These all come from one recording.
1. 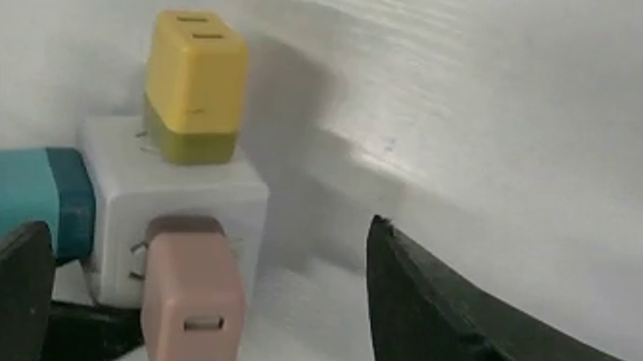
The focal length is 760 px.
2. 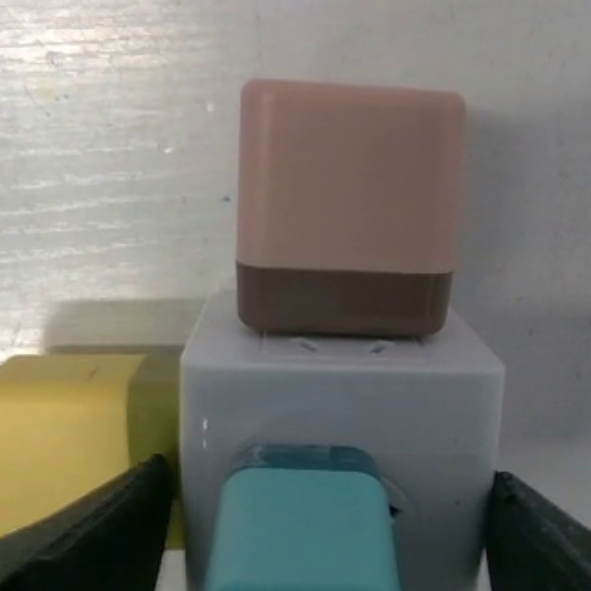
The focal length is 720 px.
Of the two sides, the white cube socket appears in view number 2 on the right.
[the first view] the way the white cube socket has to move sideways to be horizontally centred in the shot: right.
